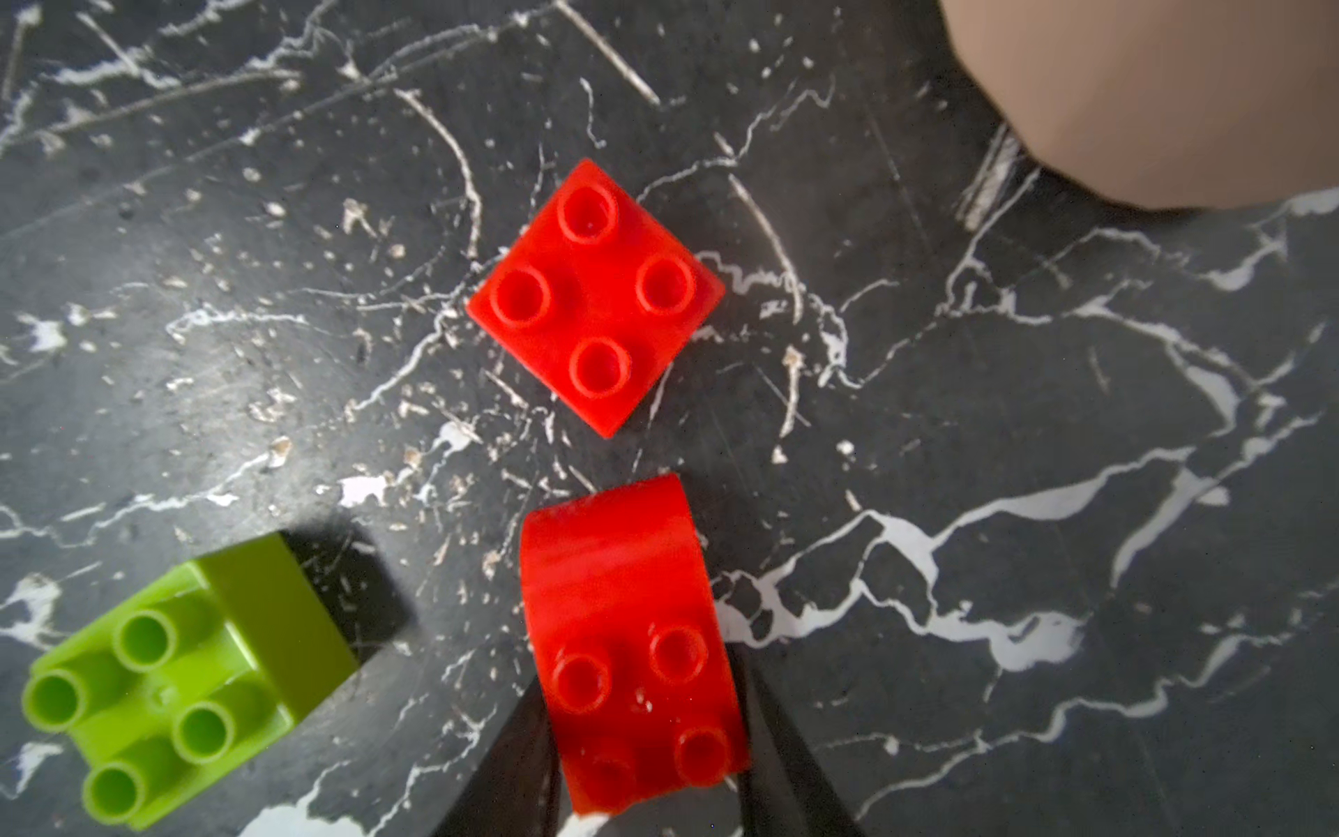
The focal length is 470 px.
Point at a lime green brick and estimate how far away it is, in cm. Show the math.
Pixel: (211, 660)
Opposite edges: (132, 596), (243, 762)
Size in the image = sqrt((243 - 132)**2 + (762 - 596)**2) = 200 px
Real size ~ 3.1 cm
Depth = focal length * real size / size in the image = 470 * 3.1 / 200 = 7.3 cm
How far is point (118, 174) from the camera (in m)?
0.094
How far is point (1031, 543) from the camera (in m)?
0.102
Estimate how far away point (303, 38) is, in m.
0.094
